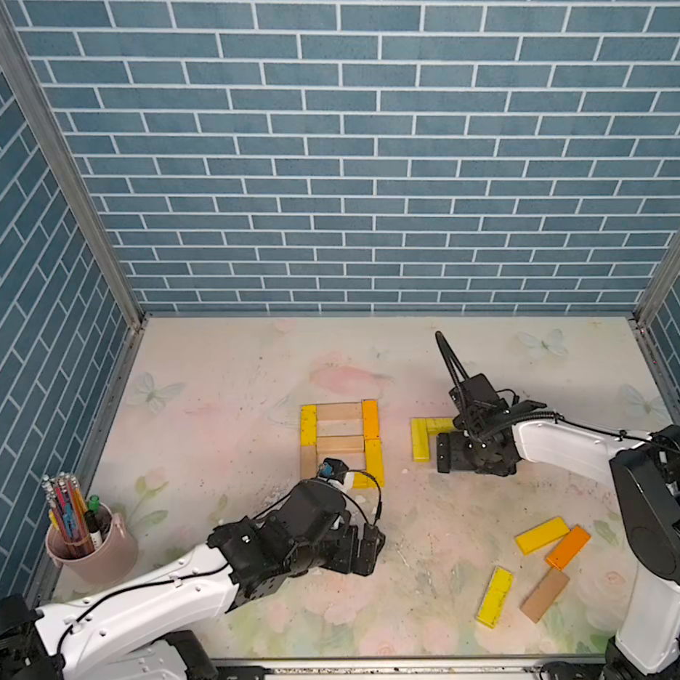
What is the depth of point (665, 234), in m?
1.115
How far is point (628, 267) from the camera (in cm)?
117.9
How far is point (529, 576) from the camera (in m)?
0.863
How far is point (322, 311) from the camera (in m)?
1.276
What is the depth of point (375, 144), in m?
0.955
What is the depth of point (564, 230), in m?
1.096
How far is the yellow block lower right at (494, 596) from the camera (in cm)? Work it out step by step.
Edge pixels: (484, 624), (504, 567)
Physical size: about 9.0 cm
Size in the image = sqrt((504 - 484)^2 + (624 - 567)^2) = 60 px
Focal length: about 530 px
Distance from the camera = focal length * physical size / size in the image = 530 * 9.0 / 60 = 79.5 cm
